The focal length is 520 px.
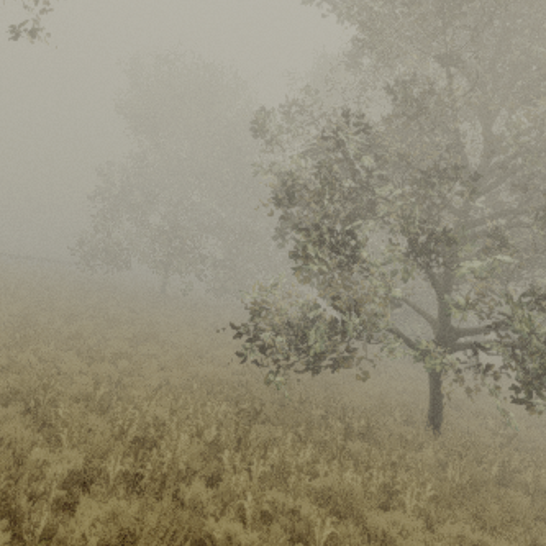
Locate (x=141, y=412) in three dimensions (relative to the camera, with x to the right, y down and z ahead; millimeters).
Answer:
(-2450, 2501, 9762)

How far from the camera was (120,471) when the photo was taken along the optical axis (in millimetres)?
7196

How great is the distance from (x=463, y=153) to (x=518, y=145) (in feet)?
4.90

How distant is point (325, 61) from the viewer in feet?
101

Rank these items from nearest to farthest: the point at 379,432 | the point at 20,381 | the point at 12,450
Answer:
the point at 12,450, the point at 20,381, the point at 379,432

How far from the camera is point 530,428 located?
15936mm

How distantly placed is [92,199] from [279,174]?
2133 centimetres

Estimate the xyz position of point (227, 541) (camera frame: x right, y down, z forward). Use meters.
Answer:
(-0.56, 2.96, 6.22)

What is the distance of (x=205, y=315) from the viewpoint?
3064 cm

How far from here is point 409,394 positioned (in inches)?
743

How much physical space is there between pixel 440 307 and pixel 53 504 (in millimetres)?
9910

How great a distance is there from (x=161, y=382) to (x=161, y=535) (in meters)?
7.80

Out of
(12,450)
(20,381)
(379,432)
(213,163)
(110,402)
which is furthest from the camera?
(213,163)

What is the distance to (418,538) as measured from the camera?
763 centimetres

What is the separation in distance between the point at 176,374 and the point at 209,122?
2289 cm

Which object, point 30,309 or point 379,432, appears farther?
point 30,309

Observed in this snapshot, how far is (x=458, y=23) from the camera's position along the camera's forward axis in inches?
547

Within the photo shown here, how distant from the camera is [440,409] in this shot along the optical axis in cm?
1380

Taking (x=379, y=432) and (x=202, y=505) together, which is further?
(x=379, y=432)

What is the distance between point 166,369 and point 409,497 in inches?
291

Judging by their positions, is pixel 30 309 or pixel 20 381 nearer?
pixel 20 381
